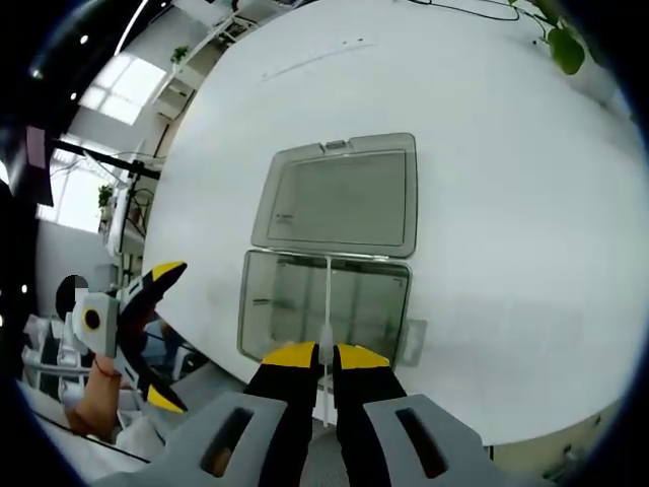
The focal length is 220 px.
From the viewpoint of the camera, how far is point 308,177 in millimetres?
219

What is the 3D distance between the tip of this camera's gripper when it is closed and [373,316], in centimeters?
7.7

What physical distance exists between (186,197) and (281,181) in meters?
0.32

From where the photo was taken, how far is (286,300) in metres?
0.24

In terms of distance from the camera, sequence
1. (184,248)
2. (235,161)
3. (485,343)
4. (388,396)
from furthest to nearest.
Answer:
(184,248)
(235,161)
(485,343)
(388,396)

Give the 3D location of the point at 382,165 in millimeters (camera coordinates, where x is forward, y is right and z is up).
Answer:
(183, 53, 76)

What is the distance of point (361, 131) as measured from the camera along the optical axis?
226 mm

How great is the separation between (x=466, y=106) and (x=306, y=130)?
21.4cm

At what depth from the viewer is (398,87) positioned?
0.21 m

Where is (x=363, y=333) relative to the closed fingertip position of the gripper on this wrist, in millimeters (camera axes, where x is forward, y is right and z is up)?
(66, 33, -20)

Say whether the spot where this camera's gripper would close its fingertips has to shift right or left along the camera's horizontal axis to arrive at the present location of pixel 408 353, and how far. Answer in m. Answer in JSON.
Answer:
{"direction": "right", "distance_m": 0.056}

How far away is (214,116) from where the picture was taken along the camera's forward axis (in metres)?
0.43

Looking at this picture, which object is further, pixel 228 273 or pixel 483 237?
pixel 228 273

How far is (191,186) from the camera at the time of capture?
40.5 centimetres

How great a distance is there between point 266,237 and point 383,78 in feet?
0.88

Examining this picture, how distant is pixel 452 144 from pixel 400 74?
0.460 feet

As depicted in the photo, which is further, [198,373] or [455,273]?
[198,373]

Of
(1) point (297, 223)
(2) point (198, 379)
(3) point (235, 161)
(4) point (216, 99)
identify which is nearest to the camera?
(1) point (297, 223)

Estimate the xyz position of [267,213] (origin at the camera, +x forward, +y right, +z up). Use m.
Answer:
(0.229, -0.064, 0.038)

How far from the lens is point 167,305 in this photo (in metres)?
0.40

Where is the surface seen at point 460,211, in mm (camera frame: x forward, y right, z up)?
(166, 124, 33)

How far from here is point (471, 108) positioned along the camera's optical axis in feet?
0.54

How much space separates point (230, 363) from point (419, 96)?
0.45 meters

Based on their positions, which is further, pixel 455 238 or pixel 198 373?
pixel 198 373

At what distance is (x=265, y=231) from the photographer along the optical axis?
0.22 metres

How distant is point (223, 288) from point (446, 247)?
297 millimetres

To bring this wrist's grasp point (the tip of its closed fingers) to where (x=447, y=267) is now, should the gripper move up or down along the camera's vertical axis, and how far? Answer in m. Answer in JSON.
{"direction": "up", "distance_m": 0.044}
